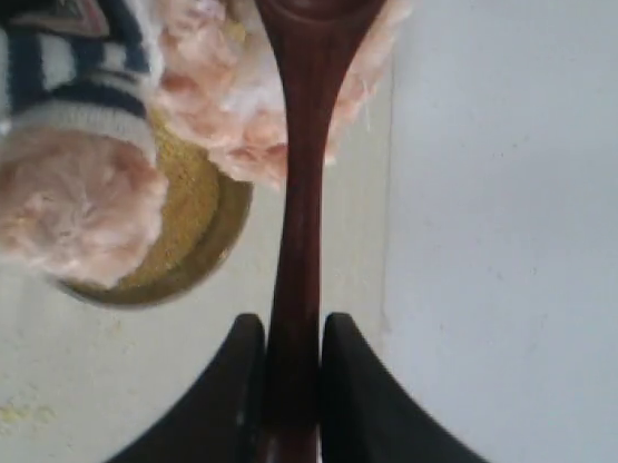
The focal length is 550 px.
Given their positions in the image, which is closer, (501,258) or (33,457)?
(33,457)

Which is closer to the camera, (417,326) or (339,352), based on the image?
(339,352)

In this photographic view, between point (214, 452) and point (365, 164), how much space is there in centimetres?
45.4

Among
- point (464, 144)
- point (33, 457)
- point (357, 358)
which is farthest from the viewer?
point (464, 144)

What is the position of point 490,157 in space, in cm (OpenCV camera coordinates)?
(14.9, -6.1, 45.3)

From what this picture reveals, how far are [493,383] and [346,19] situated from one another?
42.7 centimetres

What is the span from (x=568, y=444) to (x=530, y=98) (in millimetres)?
266

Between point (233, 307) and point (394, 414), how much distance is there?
1.124 ft

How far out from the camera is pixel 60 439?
13.07 inches

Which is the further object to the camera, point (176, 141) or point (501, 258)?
point (501, 258)

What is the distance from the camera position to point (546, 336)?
0.438 metres

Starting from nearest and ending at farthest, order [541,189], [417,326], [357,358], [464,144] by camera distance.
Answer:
[357,358], [541,189], [464,144], [417,326]

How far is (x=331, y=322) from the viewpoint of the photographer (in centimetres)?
11.2

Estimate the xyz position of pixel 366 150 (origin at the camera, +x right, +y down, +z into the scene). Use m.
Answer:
(0.054, -0.075, 0.508)

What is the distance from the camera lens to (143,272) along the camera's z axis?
0.309 meters

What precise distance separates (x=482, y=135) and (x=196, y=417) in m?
0.423

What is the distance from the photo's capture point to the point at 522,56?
0.421m

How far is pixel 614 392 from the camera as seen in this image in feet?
1.328

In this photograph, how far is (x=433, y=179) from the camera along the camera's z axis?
0.497 metres

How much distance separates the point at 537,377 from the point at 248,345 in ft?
1.340

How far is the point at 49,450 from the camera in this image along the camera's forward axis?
0.328 metres

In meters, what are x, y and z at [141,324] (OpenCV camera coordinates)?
(-0.109, 0.061, 0.361)

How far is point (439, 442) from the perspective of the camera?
0.074 metres
